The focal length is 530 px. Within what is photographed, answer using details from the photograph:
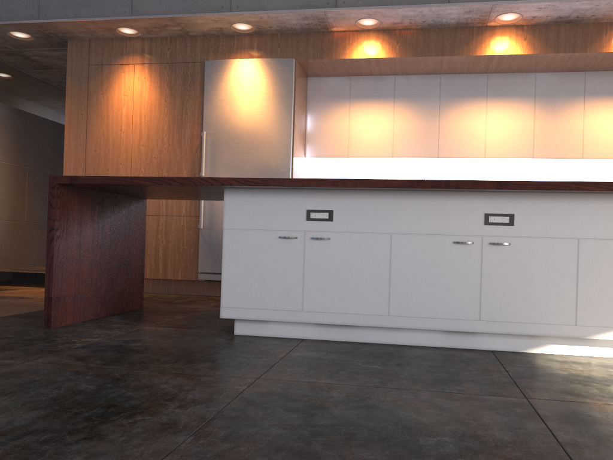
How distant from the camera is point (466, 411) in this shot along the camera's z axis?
191 centimetres

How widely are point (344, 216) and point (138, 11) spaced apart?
3456 millimetres

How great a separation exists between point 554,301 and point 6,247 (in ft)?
20.6

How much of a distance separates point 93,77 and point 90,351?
4.04 m

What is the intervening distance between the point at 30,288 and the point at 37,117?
249 centimetres

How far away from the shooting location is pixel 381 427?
1.71 m

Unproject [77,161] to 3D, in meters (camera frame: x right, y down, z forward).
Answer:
(-2.73, -0.87, 5.75)

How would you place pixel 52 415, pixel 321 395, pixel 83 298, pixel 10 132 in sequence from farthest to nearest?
pixel 10 132
pixel 83 298
pixel 321 395
pixel 52 415

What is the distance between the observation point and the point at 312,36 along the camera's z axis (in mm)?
5348

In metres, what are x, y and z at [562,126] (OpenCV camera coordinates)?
(2.41, -1.19, 5.48)

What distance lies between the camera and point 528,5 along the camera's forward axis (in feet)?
15.2

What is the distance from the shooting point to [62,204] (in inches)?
134

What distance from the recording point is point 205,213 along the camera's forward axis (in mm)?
5467

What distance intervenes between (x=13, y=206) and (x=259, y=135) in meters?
3.47

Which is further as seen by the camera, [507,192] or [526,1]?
[526,1]

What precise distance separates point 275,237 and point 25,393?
1602 millimetres

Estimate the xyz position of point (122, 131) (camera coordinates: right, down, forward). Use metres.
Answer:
(-2.21, -1.18, 5.67)

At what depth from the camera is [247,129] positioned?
5.38 metres

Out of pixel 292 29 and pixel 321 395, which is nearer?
pixel 321 395

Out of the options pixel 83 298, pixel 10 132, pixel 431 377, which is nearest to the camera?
pixel 431 377

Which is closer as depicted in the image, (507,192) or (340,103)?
(507,192)

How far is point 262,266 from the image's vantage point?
3229mm

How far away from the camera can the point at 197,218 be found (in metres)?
5.53
